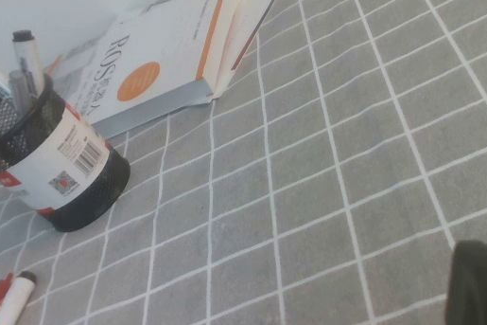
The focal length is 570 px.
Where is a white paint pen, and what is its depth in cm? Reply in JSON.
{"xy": [24, 42], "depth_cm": 42.4}
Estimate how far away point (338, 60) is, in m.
0.46
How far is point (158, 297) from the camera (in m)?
0.38
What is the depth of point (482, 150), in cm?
31.7
